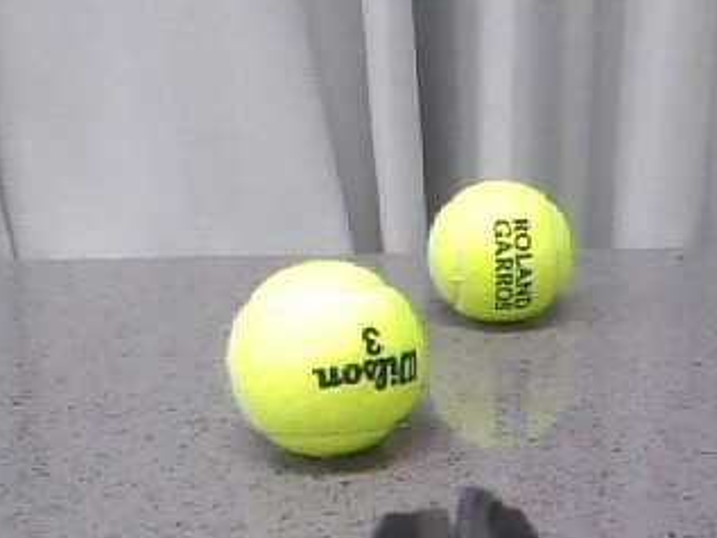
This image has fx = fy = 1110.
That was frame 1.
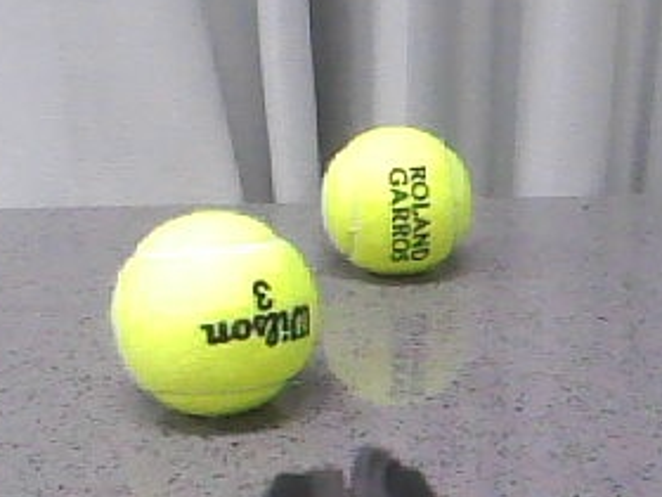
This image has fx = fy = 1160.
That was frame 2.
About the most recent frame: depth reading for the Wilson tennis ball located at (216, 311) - 358 mm
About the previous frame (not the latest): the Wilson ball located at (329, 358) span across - 68 mm
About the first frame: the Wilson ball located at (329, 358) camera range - 358 mm
